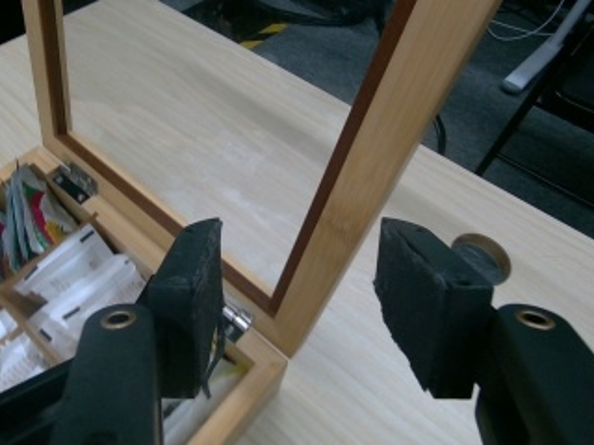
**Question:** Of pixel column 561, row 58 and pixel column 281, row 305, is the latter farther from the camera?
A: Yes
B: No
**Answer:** B

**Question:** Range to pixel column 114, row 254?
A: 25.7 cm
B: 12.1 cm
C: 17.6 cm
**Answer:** A

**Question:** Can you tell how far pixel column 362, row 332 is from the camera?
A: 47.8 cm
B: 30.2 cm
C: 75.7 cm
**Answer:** B

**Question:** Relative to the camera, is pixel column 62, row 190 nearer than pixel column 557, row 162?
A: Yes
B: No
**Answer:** A

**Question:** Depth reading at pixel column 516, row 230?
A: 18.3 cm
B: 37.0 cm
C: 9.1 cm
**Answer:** B

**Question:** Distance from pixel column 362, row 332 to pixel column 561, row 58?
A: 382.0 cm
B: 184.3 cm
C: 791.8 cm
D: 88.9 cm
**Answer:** D

